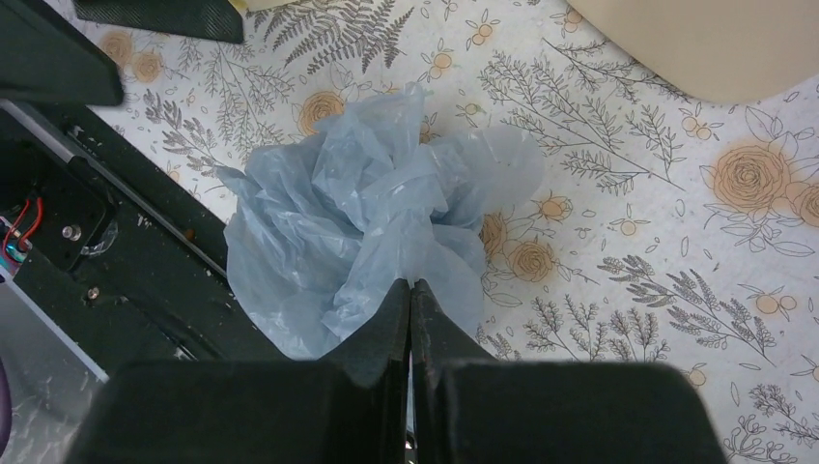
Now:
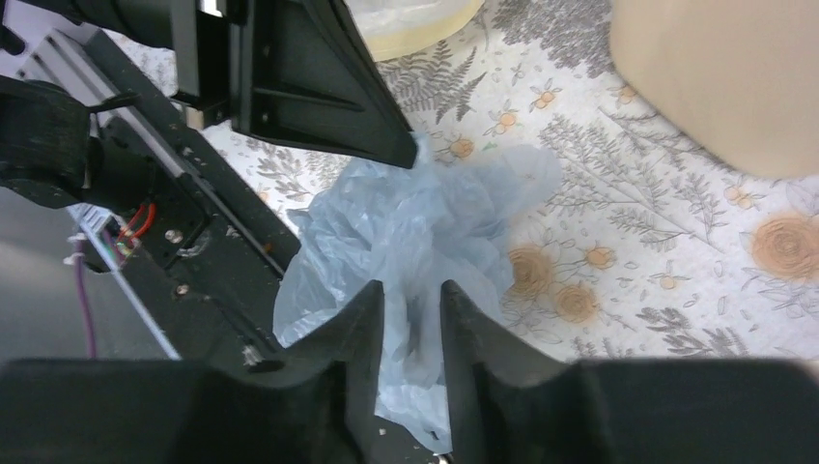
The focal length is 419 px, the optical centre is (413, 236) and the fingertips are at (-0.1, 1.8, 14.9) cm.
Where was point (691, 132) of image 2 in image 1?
[644, 60]
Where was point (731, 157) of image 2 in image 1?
[686, 85]
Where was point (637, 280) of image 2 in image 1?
[596, 229]
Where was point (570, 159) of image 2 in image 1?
[516, 101]
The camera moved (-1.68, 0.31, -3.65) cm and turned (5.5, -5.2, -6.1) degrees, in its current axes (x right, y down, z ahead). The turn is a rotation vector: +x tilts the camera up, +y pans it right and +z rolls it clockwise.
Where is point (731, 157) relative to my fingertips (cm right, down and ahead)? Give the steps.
In image 1: (686, 85)
Lens distortion: small
Corrected for the turn = (686, 85) rotated by (-5.5, 5.2, 6.1) degrees = (749, 153)
Parallax in x = 749 - 731 = 18 px
Pixels from centre = 749 - 413 = 336 px
Depth = (focal length * move right - pixels from centre * move ahead) / parallax = (419 * (-1.68) - 336 * (-3.65)) / 18 = (-703.92 - (-1226.4)) / 18 = 522.48 / 18 = 29.0 cm
Right of the camera ~ 22.3 cm
Down from the camera ~ -5.6 cm
Offset = (right, down, depth) - fingertips = (22.3, -5.6, 29.0) - (-0.1, 1.8, 14.9) = (22.4, -7.4, 14.1) cm
Between the fingers? no
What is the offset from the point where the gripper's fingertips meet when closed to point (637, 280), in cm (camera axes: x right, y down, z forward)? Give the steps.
In image 1: (596, 229)
Lens distortion: small, but there's too little parallax to triangulate reliably
Depth ~ 29.4 cm
Right of the camera ~ 15.9 cm
Down from the camera ~ 3.1 cm
Offset = (right, down, depth) - fingertips = (15.9, 3.1, 29.4) - (-0.1, 1.8, 14.9) = (16.0, 1.3, 14.5) cm
Between the fingers? no
